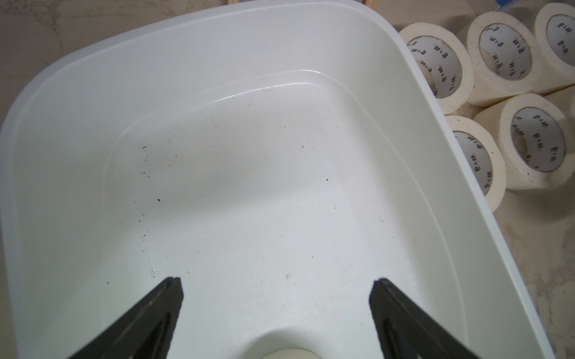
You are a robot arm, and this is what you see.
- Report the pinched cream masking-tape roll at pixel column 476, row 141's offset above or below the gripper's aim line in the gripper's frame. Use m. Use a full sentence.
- For the arm to point straight at the pinched cream masking-tape roll at pixel column 476, row 141, its up/down shift in the gripper's own frame is 0.011m up.
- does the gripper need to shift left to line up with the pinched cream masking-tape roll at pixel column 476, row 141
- no
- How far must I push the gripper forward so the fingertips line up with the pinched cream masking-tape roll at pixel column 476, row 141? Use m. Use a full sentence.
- For the fingertips to be even with the pinched cream masking-tape roll at pixel column 476, row 141, the arm must advance 0.173m.
